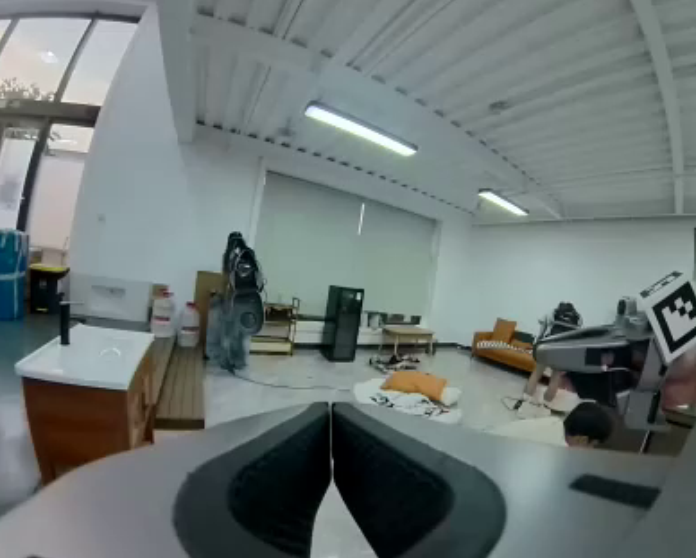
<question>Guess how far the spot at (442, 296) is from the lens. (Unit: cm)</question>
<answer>Depth: 548 cm.</answer>
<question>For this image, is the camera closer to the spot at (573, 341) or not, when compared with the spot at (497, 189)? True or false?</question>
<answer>True.</answer>
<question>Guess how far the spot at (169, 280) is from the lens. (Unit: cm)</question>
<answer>The spot at (169, 280) sits about 305 cm away.</answer>
